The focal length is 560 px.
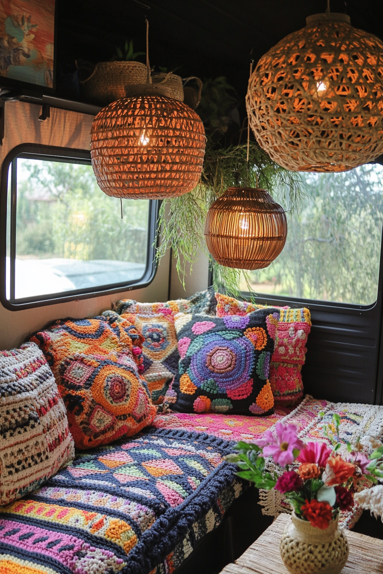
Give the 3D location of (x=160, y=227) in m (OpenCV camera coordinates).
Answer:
(-0.19, -0.36, 3.44)

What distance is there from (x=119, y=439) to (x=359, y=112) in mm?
1771

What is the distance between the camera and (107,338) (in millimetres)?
2734

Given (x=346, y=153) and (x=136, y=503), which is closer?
(x=346, y=153)

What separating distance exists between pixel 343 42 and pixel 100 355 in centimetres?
177

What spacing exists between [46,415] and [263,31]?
7.31 ft

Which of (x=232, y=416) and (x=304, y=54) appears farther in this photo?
(x=232, y=416)

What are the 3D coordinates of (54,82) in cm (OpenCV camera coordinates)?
(-57, -86, 235)

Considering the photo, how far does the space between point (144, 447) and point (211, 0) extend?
207 centimetres

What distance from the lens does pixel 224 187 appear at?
2.94 m

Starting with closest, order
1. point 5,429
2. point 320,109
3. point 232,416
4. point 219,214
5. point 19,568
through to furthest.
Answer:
point 320,109
point 19,568
point 5,429
point 219,214
point 232,416

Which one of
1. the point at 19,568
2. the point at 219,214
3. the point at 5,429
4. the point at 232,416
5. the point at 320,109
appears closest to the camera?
the point at 320,109

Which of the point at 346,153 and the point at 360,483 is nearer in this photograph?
the point at 346,153

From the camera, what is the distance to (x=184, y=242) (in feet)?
10.2

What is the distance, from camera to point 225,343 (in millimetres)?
2893

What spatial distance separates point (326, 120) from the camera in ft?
4.07

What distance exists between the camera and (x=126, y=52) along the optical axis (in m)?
2.69

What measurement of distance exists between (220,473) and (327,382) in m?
1.13

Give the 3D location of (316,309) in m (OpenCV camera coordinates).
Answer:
(0.71, 0.13, 3.17)

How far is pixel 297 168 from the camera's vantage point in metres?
1.47

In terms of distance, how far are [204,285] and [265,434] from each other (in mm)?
2099

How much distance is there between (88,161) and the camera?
9.39ft

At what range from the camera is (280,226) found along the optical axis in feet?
7.39
